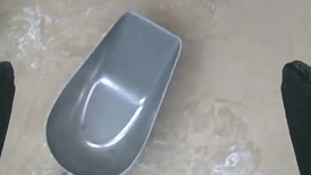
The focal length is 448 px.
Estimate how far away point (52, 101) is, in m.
0.399
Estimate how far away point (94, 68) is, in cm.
37.7
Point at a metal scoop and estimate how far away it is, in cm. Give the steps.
Pixel: (113, 99)
Endpoints: (46, 123), (127, 169)
Size in the image = √((127 - 46)² + (169 - 123)²) = 93 px
Real size ≈ 7.5 cm
Depth = focal length · real size / size in the image = 448 · 7.5 / 93 = 36.1 cm
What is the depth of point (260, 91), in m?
0.383
